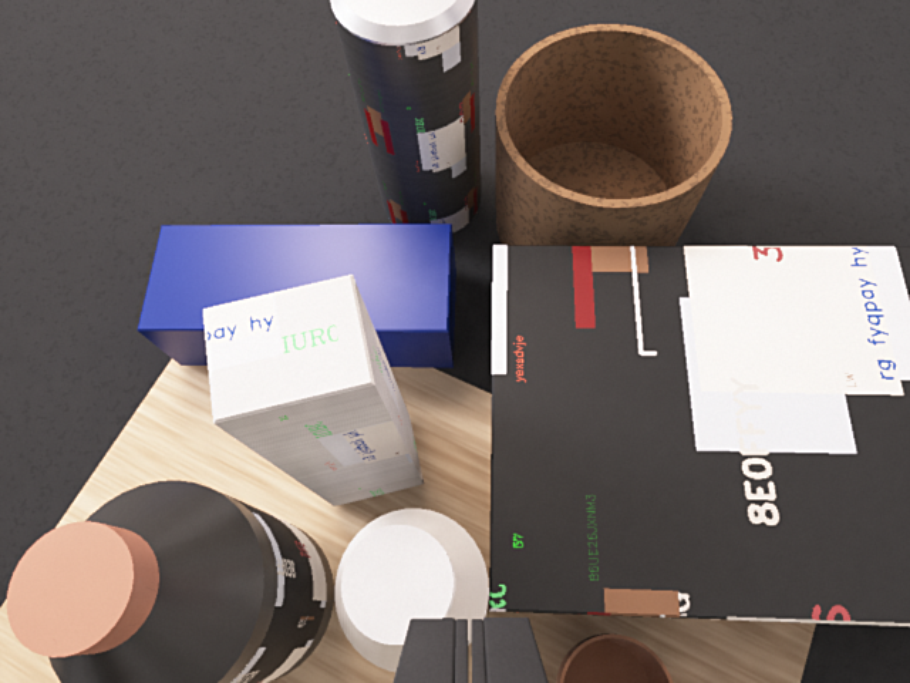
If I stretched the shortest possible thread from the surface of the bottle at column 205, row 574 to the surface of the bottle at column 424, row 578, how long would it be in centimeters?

1.7

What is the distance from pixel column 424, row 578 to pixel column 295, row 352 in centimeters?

6.9

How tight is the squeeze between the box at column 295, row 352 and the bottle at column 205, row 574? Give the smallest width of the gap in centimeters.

1.6

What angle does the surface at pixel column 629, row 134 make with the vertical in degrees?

1

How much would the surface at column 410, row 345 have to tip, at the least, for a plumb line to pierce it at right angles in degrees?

90

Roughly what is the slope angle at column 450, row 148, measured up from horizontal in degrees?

90

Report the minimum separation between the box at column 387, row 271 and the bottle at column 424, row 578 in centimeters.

7.8

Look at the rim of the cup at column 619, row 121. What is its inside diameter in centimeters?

8.9

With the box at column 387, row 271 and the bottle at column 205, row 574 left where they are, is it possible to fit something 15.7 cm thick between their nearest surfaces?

No

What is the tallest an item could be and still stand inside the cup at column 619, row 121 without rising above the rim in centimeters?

7.3

